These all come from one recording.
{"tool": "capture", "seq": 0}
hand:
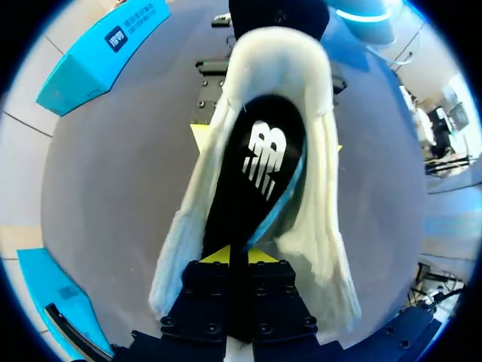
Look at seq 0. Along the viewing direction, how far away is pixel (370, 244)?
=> 141 millimeters
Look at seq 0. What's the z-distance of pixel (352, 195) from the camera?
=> 151 millimeters
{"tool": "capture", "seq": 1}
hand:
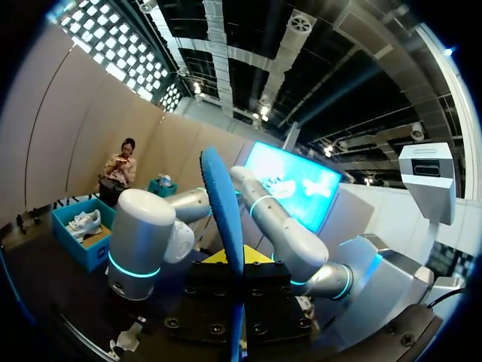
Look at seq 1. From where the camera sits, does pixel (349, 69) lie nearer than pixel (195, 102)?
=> yes
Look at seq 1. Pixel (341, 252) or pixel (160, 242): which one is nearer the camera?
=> pixel (160, 242)
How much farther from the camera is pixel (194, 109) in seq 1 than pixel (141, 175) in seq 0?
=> 7181 millimeters
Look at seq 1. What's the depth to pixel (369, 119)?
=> 3518 millimeters
